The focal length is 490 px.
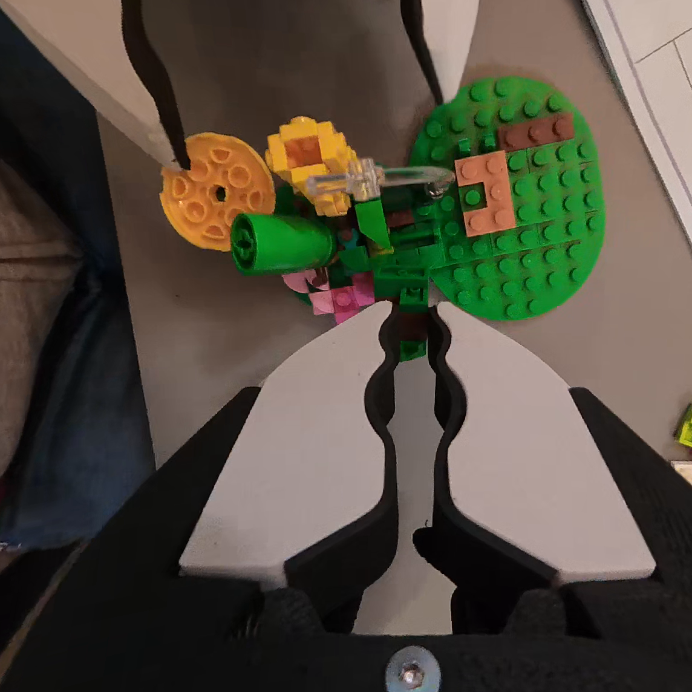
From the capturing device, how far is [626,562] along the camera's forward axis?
60 mm

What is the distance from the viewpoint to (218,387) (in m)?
0.193

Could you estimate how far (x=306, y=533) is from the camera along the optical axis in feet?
0.229

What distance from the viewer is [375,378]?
9.8 centimetres

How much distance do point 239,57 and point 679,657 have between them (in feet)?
0.612

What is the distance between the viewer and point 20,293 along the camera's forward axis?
260 millimetres

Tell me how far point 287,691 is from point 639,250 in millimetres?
168

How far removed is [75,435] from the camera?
34.4 centimetres

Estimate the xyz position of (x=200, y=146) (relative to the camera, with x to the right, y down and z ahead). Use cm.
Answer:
(-3.8, -5.4, 13.7)

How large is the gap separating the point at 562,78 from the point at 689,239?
0.232 feet

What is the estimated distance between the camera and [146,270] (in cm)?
18.6

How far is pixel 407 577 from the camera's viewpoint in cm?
20.1

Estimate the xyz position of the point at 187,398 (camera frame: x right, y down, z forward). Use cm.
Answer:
(-5.8, 2.0, 19.6)

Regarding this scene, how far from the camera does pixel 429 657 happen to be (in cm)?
5.1

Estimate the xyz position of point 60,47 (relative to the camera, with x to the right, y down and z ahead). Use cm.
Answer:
(-5.6, -6.0, 10.7)
